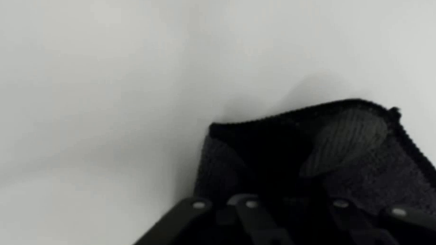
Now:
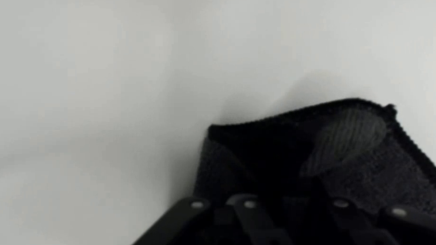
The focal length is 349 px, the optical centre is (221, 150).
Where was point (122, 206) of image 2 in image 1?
[54, 128]
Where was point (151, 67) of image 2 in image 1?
out of view
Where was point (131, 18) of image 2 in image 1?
out of view
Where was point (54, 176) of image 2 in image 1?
out of view
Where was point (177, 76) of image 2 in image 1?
[121, 7]
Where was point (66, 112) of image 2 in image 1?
[7, 33]
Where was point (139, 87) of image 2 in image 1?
[83, 14]
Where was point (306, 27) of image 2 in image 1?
out of view
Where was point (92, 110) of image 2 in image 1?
[33, 32]
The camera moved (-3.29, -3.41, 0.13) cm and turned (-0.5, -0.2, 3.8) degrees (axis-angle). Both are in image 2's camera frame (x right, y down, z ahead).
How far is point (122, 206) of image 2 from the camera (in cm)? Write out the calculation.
In image 1: (54, 128)
Lens distortion: small
Without the rotation = (54, 128) rotated by (0.5, 0.2, -3.8) degrees = (54, 136)
Shift in y = 136 - 206 = -70 px
Pixels from centre = 136 - 150 = -14 px
Depth = (focal length · move down - pixels from centre · move ahead) / shift = (349 · (-3.41) - (-14) · 0.13) / (-70) = (-1190.09 - (-1.82)) / (-70) = -1188.27 / (-70) = 17.0 cm
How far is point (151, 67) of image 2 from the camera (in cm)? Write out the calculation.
In image 1: out of view, so can't triangulate
Depth ≈ 17.7 cm
